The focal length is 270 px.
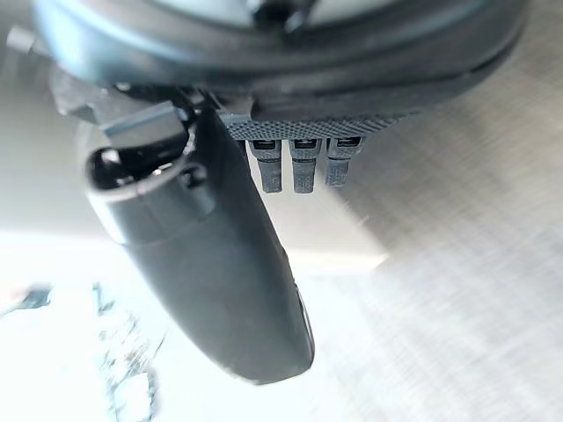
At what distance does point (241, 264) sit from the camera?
6.3cm

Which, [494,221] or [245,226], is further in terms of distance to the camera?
[494,221]

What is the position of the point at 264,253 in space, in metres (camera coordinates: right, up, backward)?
(-0.005, -0.010, -0.068)

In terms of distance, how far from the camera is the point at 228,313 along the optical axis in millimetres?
68

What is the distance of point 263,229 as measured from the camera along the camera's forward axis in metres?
0.07

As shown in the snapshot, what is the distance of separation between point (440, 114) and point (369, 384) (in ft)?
2.15

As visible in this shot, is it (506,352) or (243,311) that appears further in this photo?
(506,352)

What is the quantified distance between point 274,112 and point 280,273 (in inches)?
1.65

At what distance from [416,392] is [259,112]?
718 mm

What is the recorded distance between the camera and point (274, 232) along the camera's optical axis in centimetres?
7.6

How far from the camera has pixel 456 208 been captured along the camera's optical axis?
1.814 feet

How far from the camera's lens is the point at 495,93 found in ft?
1.71

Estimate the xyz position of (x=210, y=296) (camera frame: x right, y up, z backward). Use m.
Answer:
(-0.018, -0.019, -0.064)

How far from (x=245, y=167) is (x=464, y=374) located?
2.181 feet

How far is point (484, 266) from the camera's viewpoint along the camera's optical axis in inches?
20.26

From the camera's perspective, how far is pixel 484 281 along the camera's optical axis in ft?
1.68

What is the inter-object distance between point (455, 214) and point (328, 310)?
40.8 centimetres

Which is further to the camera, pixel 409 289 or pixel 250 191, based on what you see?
pixel 409 289

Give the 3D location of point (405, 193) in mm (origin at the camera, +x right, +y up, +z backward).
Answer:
(285, 52, -628)

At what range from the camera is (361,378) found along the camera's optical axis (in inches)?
26.30
